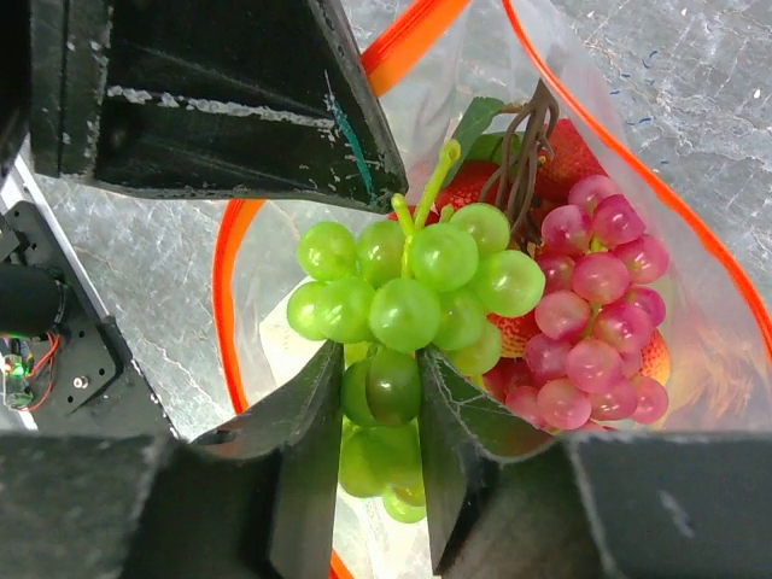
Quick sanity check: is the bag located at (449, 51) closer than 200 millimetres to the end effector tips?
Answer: no
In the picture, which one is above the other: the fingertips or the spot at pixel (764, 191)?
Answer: the spot at pixel (764, 191)
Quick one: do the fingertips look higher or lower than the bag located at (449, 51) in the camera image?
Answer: lower
